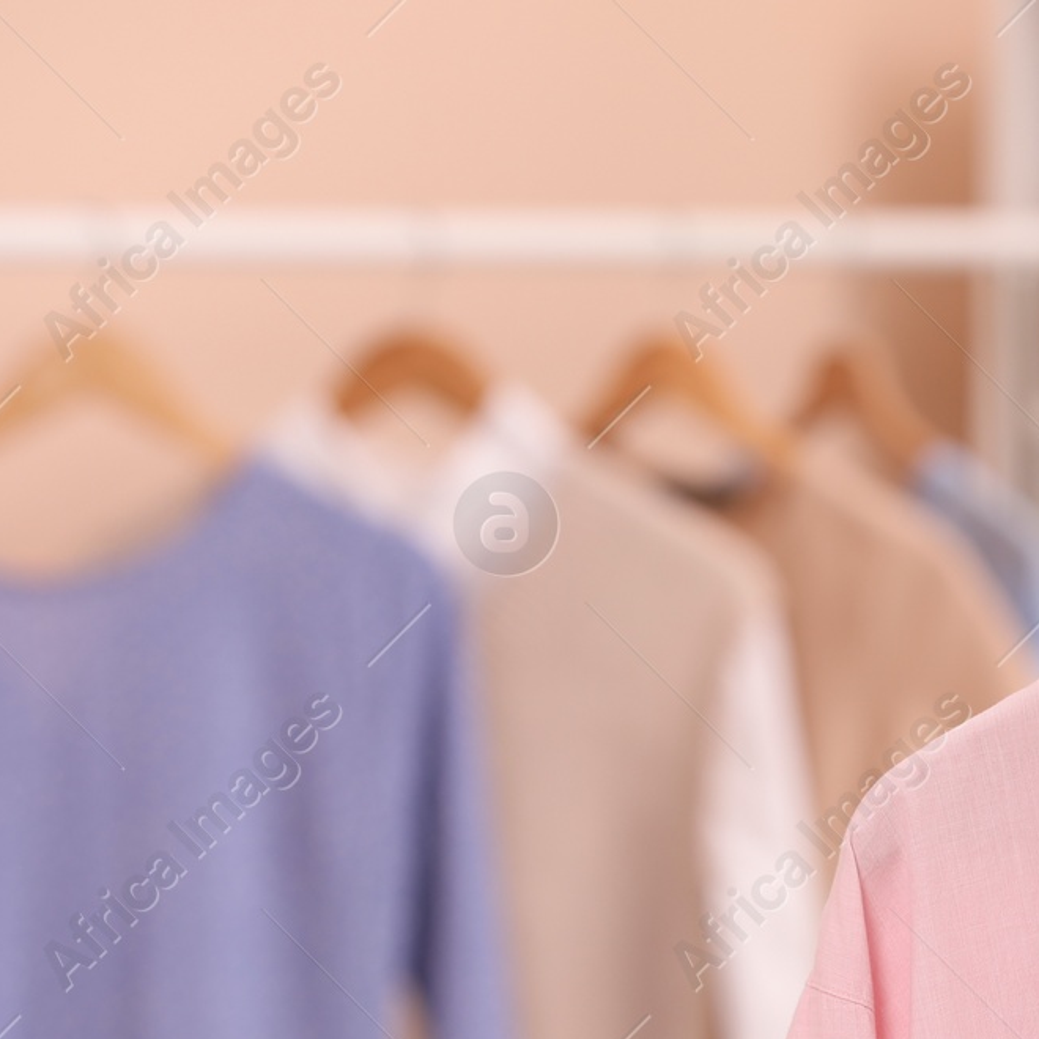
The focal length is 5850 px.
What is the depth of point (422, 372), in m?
2.596
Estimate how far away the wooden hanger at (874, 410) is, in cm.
293.5
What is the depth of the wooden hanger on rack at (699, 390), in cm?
264.4
